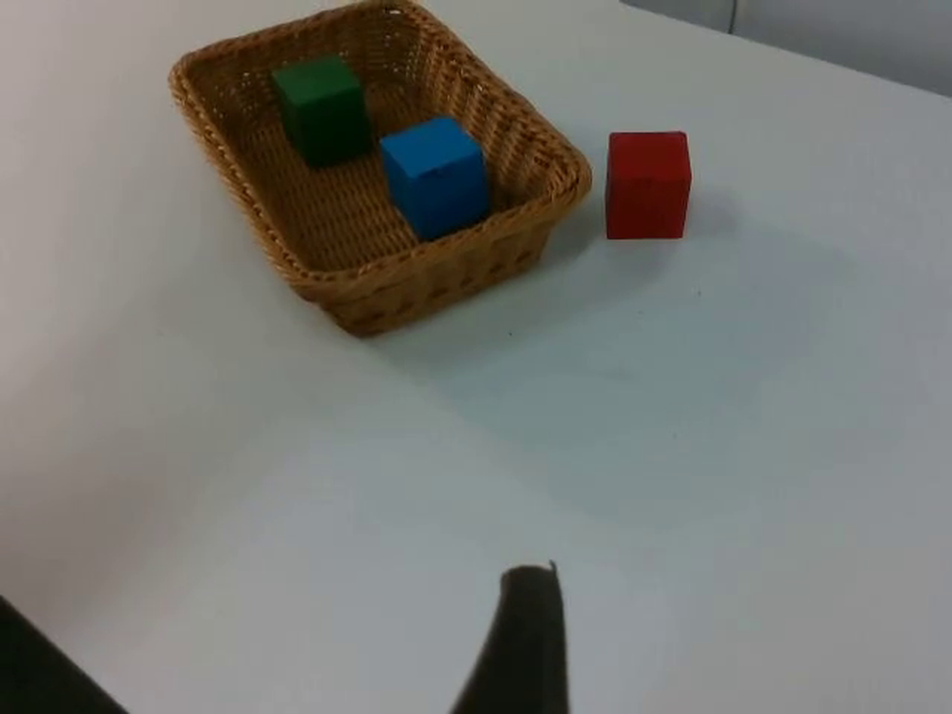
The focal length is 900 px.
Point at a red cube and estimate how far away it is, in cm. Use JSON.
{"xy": [650, 182], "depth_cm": 55.6}
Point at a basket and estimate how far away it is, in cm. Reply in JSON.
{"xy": [433, 284], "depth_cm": 52.7}
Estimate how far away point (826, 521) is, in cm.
44.5
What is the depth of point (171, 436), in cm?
50.3
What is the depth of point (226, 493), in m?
0.47
